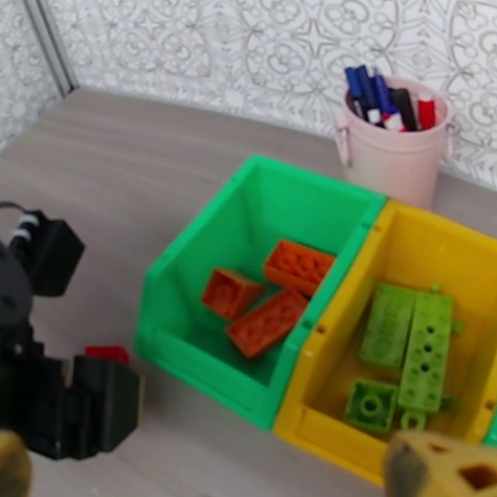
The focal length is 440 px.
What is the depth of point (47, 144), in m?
0.595
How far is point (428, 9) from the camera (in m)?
0.325
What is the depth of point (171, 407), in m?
0.315
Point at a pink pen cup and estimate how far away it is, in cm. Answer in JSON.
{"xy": [390, 162], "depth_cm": 31.6}
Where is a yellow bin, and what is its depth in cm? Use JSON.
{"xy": [416, 249], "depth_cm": 30.4}
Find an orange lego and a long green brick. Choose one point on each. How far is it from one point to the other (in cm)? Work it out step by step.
Orange lego: at (268, 324), depth ~ 33.4 cm
Long green brick: at (425, 368), depth ~ 27.5 cm
Difference in the image plane ~ 11.2 cm
Depth difference = 33.4 - 27.5 = 5.9 cm
Straight-line distance = sqrt(difference in the image plane**2 + depth difference**2) = sqrt(11.2**2 + 5.9**2) = 12.7 cm
